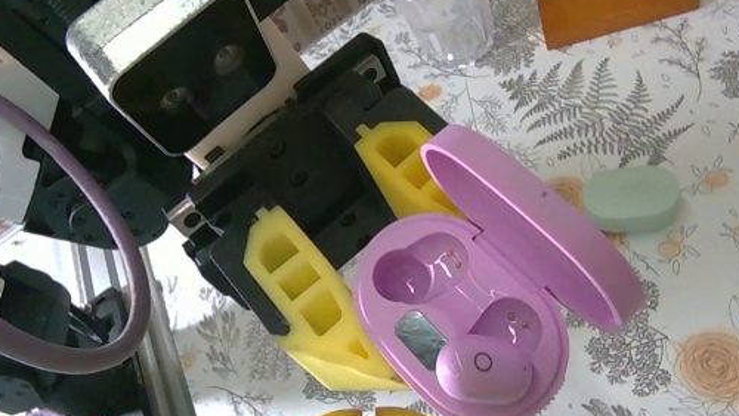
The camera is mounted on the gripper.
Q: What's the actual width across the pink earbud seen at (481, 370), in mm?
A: Approximately 15 millimetres.
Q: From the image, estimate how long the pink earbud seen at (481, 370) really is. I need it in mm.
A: close to 22 millimetres
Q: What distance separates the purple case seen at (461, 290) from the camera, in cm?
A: Looks like 14.5 centimetres.
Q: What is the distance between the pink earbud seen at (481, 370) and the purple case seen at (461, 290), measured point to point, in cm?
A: Best guess: 2.1 centimetres.
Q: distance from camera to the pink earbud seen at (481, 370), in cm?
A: Depth: 13.2 centimetres.
